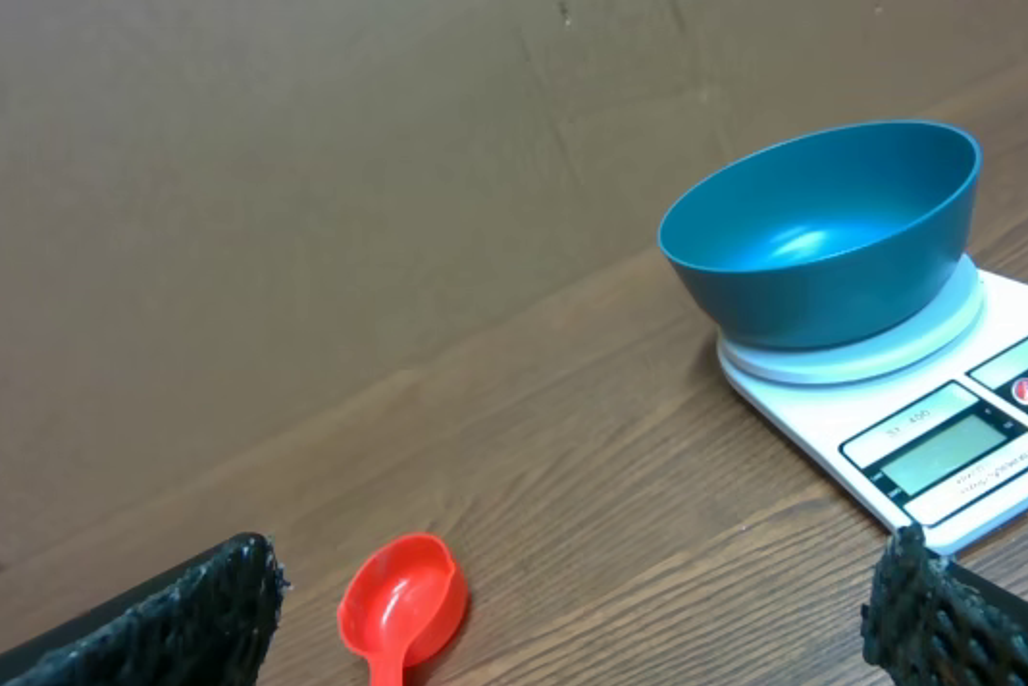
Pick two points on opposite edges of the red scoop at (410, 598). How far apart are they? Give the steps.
Real size ≈ 6.6 cm
Edge pixels: (358, 655), (452, 553)
Size in pixels = √((452 - 358)² + (655 - 553)²) = 139 px
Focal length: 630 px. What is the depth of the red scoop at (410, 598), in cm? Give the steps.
Distance from the camera = focal length × real size / size in pixels = 630 × 6.6 / 139 = 29.9 cm
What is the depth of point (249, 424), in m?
0.604
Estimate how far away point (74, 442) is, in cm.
57.1
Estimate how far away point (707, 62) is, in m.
0.584
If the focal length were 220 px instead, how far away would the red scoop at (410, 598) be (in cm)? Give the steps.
Distance from the camera = focal length × real size / size in pixels = 220 × 6.6 / 139 = 10.4 cm
